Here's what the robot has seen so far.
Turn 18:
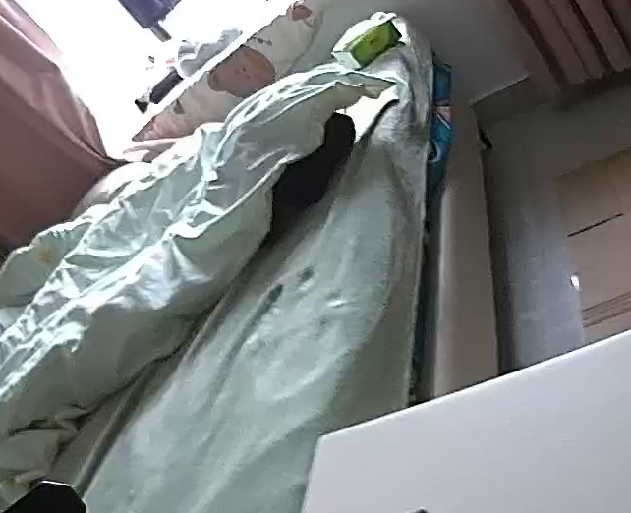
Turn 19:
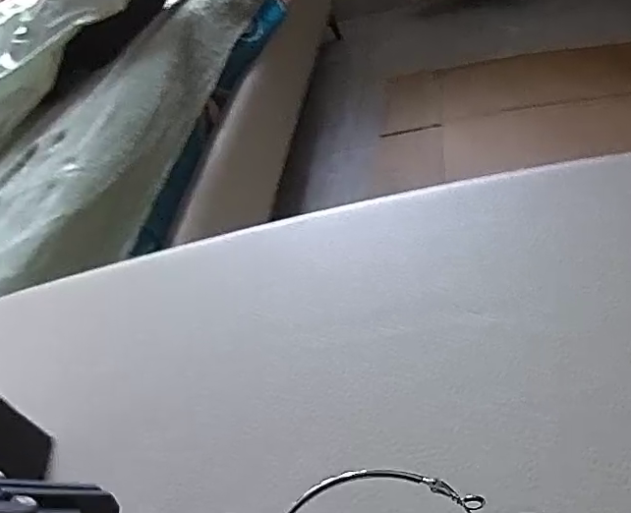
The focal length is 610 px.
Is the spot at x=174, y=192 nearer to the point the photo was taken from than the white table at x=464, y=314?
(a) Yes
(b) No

b

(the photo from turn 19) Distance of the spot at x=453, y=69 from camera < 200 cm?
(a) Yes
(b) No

a

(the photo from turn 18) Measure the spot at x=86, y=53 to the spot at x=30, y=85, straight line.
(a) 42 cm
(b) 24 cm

a

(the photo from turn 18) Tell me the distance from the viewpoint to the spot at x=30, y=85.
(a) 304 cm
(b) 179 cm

b

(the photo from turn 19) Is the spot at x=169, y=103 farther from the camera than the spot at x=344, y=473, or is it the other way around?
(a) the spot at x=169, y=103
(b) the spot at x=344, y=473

a

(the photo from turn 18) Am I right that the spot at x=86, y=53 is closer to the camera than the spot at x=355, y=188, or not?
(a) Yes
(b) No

b

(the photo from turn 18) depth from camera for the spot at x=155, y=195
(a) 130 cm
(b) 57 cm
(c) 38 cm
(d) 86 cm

a

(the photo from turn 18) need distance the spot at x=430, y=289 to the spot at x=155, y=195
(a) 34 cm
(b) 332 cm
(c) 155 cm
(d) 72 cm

d

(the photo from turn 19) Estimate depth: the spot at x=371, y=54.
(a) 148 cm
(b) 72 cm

a

